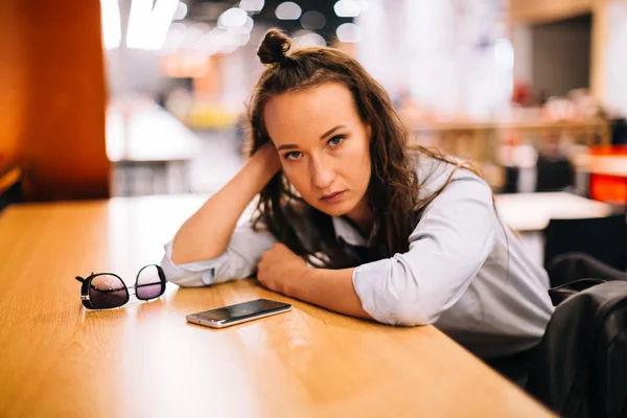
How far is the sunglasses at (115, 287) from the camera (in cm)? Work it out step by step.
Opposite edges: (81, 294), (166, 281)
Real size across the view ≈ 18.1 cm
Size in the image = √((166 − 81)² + (294 − 281)²) = 86 px
Focal length ≈ 620 px
Distance from the camera = focal length × real size / size in the image = 620 × 18.1 / 86 = 130.5 cm
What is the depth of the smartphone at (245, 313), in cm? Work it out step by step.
Opposite edges: (194, 323), (287, 302)
Real size across the view ≈ 18.7 cm
Size in the image = √((287 − 194)² + (323 − 302)²) = 95 px
Distance from the camera = focal length × real size / size in the image = 620 × 18.7 / 95 = 122.0 cm
